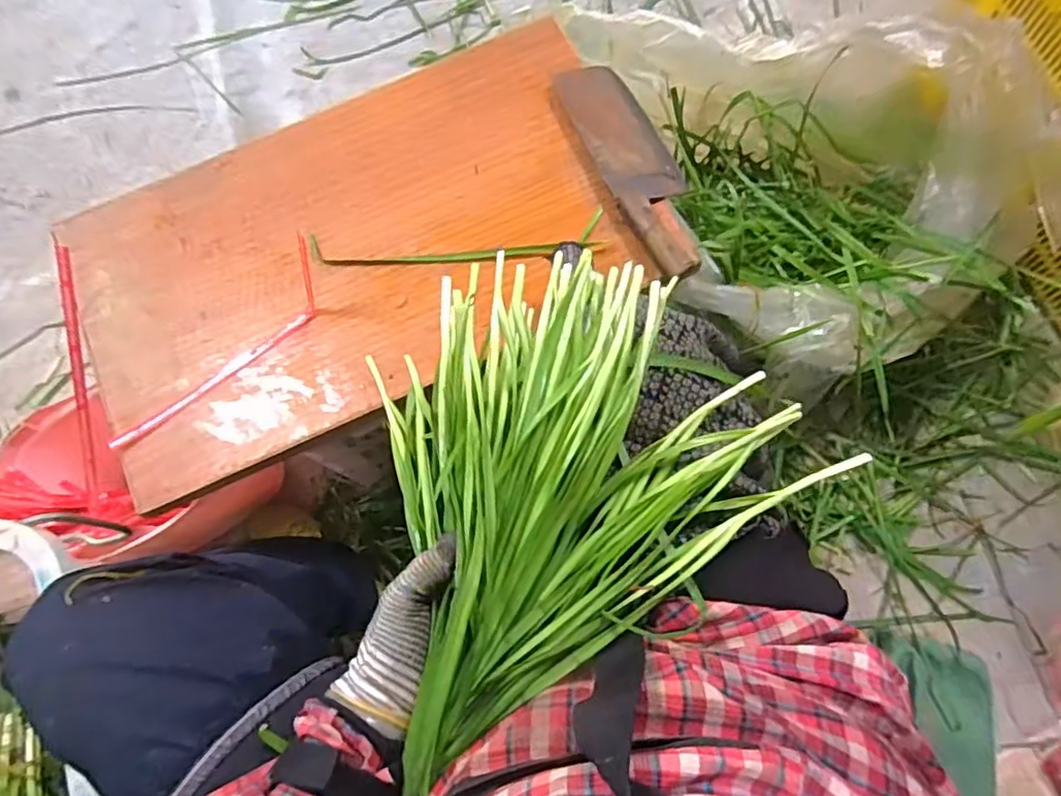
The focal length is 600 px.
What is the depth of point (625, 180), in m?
0.624
